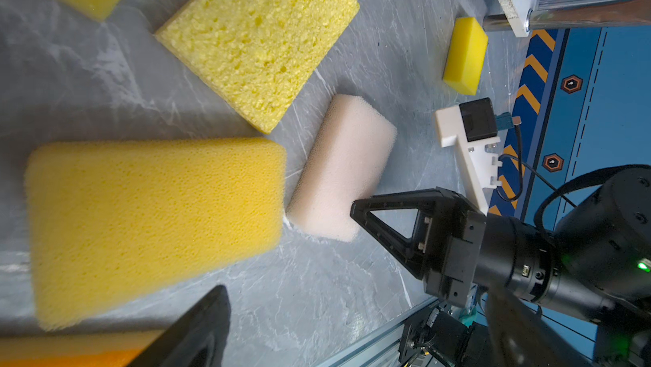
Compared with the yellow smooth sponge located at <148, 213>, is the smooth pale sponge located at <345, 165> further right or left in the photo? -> Right.
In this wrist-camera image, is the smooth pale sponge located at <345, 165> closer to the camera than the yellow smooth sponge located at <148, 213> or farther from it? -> Farther.
